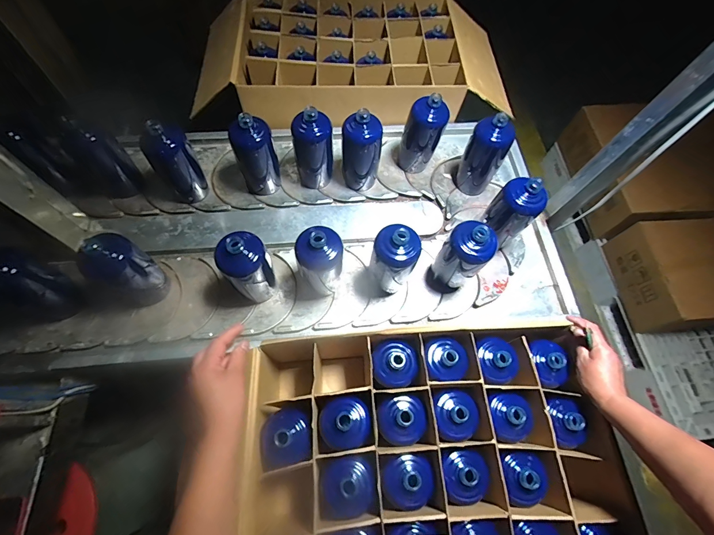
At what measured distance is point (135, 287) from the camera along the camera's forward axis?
612 millimetres

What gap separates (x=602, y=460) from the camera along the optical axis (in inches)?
20.37

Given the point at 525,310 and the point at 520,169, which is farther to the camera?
the point at 520,169

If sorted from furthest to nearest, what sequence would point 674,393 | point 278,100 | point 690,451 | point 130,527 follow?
point 674,393 > point 130,527 > point 278,100 > point 690,451

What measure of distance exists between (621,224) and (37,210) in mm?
1796

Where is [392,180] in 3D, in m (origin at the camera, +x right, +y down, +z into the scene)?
(0.084, -0.204, 0.809)

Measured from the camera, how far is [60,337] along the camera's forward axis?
637mm

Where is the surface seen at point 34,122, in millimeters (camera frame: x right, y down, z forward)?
(-619, -279, 662)

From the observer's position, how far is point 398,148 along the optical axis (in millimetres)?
842

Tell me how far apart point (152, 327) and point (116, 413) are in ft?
2.478

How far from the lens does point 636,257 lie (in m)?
1.279

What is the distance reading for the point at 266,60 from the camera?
80.9cm

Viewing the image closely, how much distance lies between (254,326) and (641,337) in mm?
1385

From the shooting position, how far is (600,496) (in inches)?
20.09

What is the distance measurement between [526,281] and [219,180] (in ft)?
2.360

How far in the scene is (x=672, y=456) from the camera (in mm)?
406

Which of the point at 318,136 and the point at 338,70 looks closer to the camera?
the point at 318,136

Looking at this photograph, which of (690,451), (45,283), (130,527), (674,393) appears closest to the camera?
(690,451)

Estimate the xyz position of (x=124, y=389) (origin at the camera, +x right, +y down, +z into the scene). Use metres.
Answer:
(-0.797, 0.420, 1.184)

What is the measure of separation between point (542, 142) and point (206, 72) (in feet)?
5.918

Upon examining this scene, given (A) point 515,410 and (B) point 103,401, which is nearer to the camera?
(A) point 515,410

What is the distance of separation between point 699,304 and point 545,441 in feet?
3.147

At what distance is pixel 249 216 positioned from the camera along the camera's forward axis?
750mm
